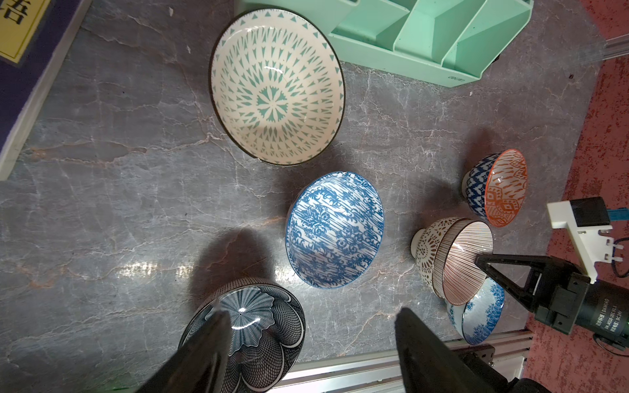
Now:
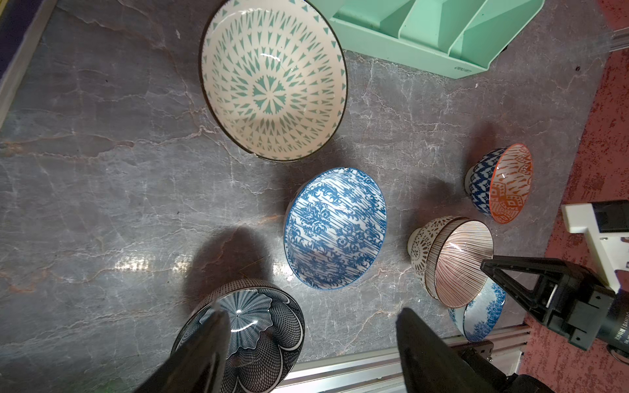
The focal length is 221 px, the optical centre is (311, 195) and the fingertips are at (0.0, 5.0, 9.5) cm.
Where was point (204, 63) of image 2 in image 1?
[213, 76]
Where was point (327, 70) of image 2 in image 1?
[326, 81]
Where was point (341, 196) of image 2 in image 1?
[340, 199]
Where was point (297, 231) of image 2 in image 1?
[298, 232]
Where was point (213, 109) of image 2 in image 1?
[221, 117]
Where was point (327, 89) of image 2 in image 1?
[326, 98]
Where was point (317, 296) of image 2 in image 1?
[318, 296]
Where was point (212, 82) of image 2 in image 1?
[220, 93]
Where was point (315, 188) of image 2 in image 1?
[316, 192]
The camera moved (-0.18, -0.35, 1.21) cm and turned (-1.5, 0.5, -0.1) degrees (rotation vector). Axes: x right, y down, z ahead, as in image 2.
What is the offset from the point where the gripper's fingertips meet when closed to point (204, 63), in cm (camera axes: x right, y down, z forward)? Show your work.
Same point in image 1: (213, 76)
Lens distortion: small
Without the rotation = (213, 76) rotated by (1.5, -0.5, 0.1) degrees = (209, 68)
Disparity in x = 209 - 204 = 5 px, too small to triangulate
Depth ≈ 14.6 cm
Right of the camera ≈ -7.1 cm
Down from the camera ≈ -8.2 cm
Offset = (right, down, depth) - fingertips = (-7.1, -8.2, 14.6) - (0.0, 5.0, 9.5) = (-7.1, -13.2, 5.1) cm
Would the fingertips close on that exact spot? no
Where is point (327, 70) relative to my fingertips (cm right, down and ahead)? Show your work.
Same point in image 1: (326, 81)
Lens distortion: small
Without the rotation = (326, 81) rotated by (1.5, -0.5, 0.1) degrees = (324, 74)
Disparity in y = 74 - 70 = 4 px, too small to triangulate
Depth ≈ 19.8 cm
Right of the camera ≈ 1.4 cm
Down from the camera ≈ -10.5 cm
Offset = (right, down, depth) - fingertips = (1.4, -10.5, 19.8) - (0.0, 5.0, 9.5) = (1.4, -15.5, 10.3) cm
Would the fingertips close on that exact spot? no
